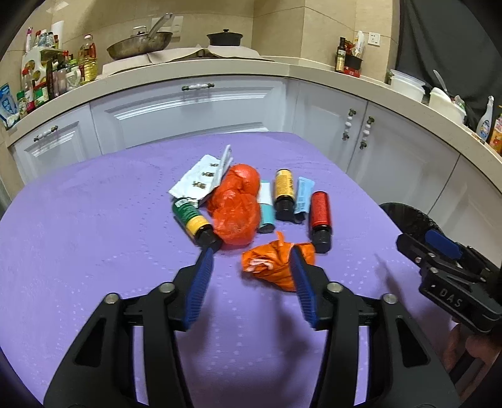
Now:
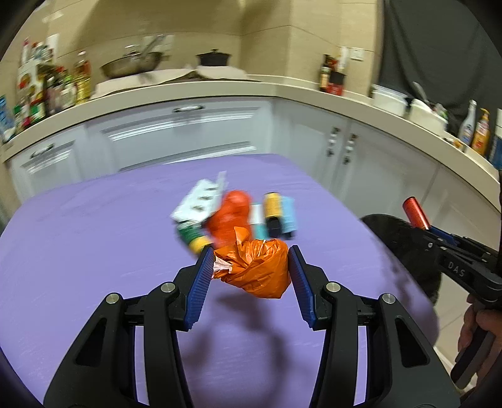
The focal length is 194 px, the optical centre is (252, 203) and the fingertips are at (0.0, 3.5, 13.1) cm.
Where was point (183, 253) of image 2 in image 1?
[180, 234]
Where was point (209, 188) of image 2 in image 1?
[212, 164]
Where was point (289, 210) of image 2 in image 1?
[301, 191]
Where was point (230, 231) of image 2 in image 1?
[234, 209]
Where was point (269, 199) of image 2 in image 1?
[279, 176]
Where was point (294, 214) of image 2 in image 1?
[307, 195]
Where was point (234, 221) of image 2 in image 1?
[238, 198]
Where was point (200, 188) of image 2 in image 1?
[203, 164]
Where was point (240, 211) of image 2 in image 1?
[246, 188]
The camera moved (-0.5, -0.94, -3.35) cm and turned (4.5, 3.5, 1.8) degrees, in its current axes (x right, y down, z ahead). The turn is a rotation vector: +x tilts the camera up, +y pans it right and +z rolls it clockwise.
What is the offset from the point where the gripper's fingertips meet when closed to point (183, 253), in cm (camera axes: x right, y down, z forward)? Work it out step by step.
Match in image 1: (180, 234)
Lens distortion: too large to triangulate
Estimated depth ~ 21.5 cm
Right of the camera ~ -8.3 cm
Down from the camera ~ 6.0 cm
From the fingertips = (right, down, depth) - fingertips = (-8.3, 6.0, 21.5) - (0.0, 3.5, 13.1) = (-8.3, 2.5, 8.4) cm
Between the fingers? no
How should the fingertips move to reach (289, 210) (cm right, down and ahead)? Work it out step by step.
Match in image 1: (301, 191)
Lens distortion: small
Corrected for the turn = (301, 191) rotated by (-4.5, -3.5, -1.8) degrees = (288, 205)
Shift in y = 205 - 210 = -5 px, too small to triangulate
Estimated depth ~ 27.2 cm
Right of the camera = (x - centre x) * depth / focal length = (289 - 252) * 27.2 / 194 = 5.2 cm
Down from the camera = (y - centre y) * depth / focal length = (210 - 203) * 27.2 / 194 = 1.0 cm
From the fingertips = (right, down, depth) - fingertips = (5.2, 1.0, 27.2) - (0.0, 3.5, 13.1) = (5.2, -2.5, 14.1) cm
Between the fingers? no
